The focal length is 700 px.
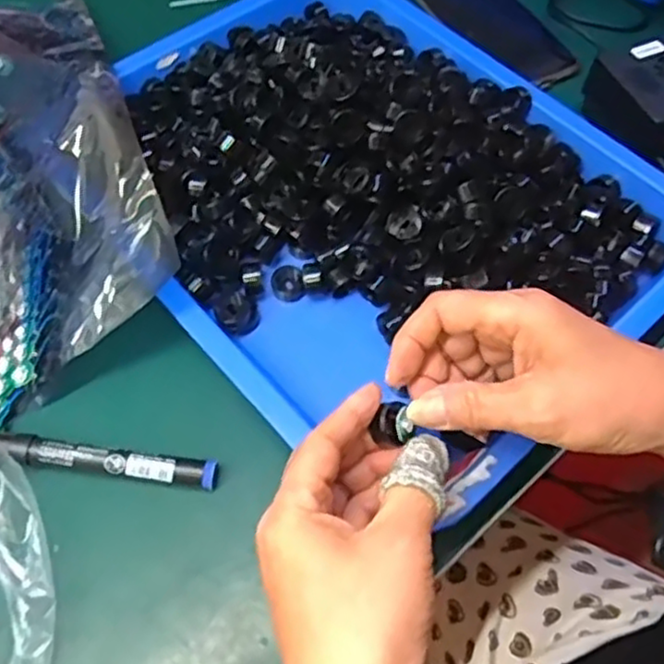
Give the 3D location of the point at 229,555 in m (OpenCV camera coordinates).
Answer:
(-0.052, 0.113, 0.368)

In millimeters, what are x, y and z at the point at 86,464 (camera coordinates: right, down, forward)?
(-128, 68, 377)

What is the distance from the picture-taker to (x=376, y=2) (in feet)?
1.749

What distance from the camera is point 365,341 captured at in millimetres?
426

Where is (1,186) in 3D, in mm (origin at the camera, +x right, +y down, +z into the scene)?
(-207, -92, 439)

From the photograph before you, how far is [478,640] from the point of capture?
1.725ft

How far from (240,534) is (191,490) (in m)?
0.035

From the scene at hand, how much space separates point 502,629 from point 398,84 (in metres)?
0.389

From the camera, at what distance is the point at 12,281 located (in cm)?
42.3

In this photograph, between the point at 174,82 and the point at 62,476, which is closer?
the point at 62,476

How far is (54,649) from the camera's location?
13.70 inches

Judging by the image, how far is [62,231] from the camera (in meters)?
0.432

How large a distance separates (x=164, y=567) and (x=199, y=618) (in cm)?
3.0

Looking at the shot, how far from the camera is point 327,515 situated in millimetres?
277

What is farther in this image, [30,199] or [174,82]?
[174,82]

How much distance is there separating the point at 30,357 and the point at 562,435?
29.3 cm

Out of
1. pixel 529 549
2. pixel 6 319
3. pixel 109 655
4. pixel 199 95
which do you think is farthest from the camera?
pixel 529 549

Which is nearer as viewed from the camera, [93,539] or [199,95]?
[93,539]

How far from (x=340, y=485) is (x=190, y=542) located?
92 mm

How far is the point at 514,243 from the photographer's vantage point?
41.9 cm

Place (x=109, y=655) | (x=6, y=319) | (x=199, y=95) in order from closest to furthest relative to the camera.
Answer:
(x=109, y=655)
(x=6, y=319)
(x=199, y=95)

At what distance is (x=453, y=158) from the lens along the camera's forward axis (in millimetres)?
437

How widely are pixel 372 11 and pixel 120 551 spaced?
421 mm
